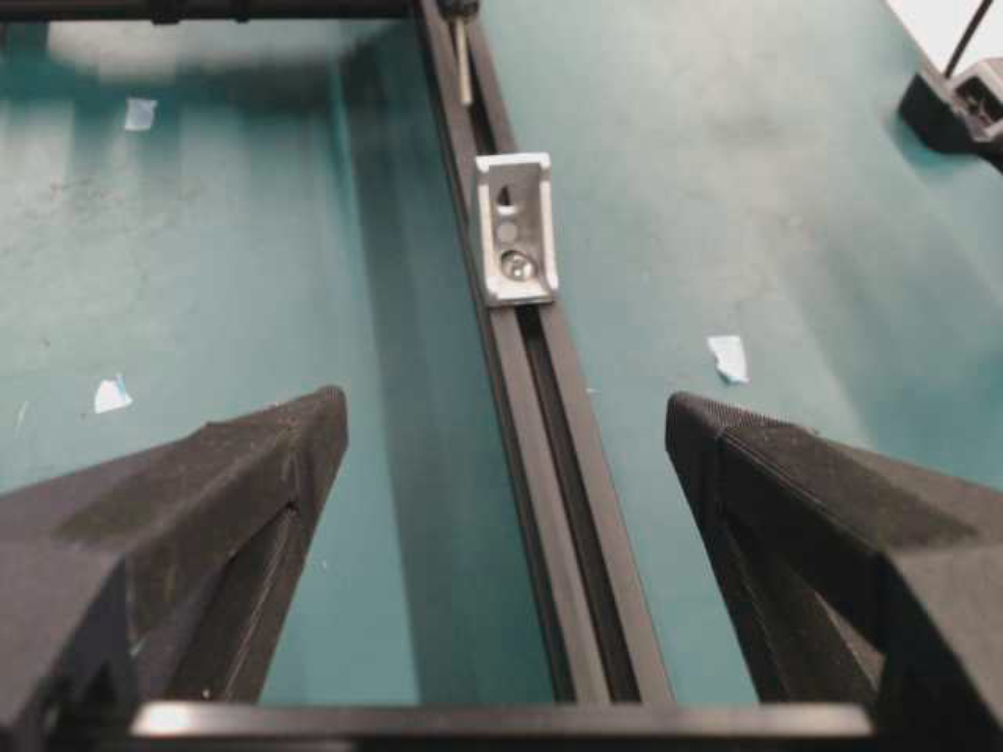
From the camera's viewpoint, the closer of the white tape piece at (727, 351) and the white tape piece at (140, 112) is the white tape piece at (727, 351).
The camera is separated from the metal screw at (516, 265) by 25.8 centimeters.
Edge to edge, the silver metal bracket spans 2.0 centimeters.
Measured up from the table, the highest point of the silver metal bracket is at 6.2 centimeters.
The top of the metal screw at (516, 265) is 4.0 centimeters above the table.
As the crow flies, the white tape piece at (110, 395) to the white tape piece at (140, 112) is 12.5 centimeters.
